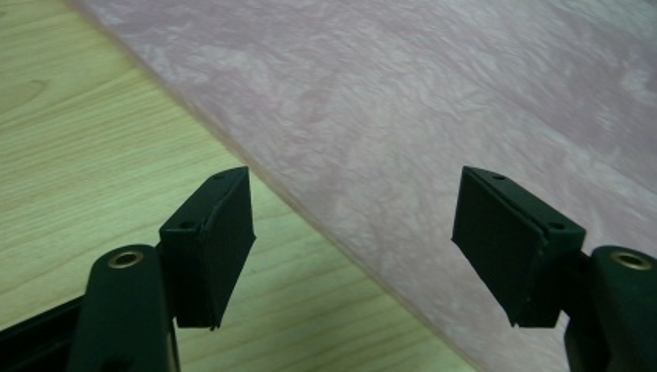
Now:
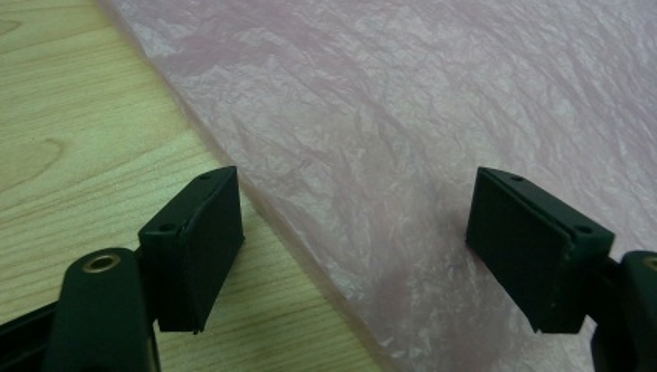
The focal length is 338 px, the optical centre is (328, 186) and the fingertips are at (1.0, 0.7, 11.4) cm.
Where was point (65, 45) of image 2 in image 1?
[41, 24]
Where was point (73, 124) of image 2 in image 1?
[50, 70]
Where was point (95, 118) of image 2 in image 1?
[67, 66]
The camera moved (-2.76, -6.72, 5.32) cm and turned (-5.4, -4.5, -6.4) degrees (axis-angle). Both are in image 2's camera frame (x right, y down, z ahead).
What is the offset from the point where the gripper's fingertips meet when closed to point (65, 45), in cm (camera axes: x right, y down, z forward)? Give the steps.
In image 1: (41, 24)
Lens distortion: small
Without the rotation = (41, 24) rotated by (5.4, 4.5, 6.4) degrees = (91, -36)
Parallax in y = -36 - 45 = -81 px
Pixels from centre = -36 - 186 = -222 px
Depth = (focal length * move down - pixels from centre * move ahead) / parallax = (338 * (-6.72) - (-222) * 5.32) / (-81) = (-2271.36 - (-1181.04)) / (-81) = -1090.32 / (-81) = 13.5 cm
Right of the camera = (x - centre x) * depth / focal length = (65 - 328) * 13.5 / 338 = -10.5 cm
Down from the camera = (y - centre y) * depth / focal length = (45 - 186) * 13.5 / 338 = -5.6 cm
Offset = (right, down, depth) - fingertips = (-10.5, -5.6, 13.5) - (1.0, 0.7, 11.4) = (-11.5, -6.3, 2.1) cm
Would the fingertips close on that exact spot? no
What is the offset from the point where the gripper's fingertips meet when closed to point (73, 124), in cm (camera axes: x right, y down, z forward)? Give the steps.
In image 1: (50, 70)
Lens distortion: small
Without the rotation = (50, 70) rotated by (5.4, 4.5, 6.4) degrees = (98, 12)
Parallax in y = 12 - 124 = -112 px
Pixels from centre = 12 - 186 = -174 px
Depth = (focal length * move down - pixels from centre * move ahead) / parallax = (338 * (-6.72) - (-174) * 5.32) / (-112) = (-2271.36 - (-925.68)) / (-112) = -1345.68 / (-112) = 12.0 cm
Right of the camera = (x - centre x) * depth / focal length = (73 - 328) * 12.0 / 338 = -9.1 cm
Down from the camera = (y - centre y) * depth / focal length = (124 - 186) * 12.0 / 338 = -2.2 cm
Offset = (right, down, depth) - fingertips = (-9.1, -2.2, 12.0) - (1.0, 0.7, 11.4) = (-10.1, -2.9, 0.6) cm
Would the fingertips close on that exact spot? no
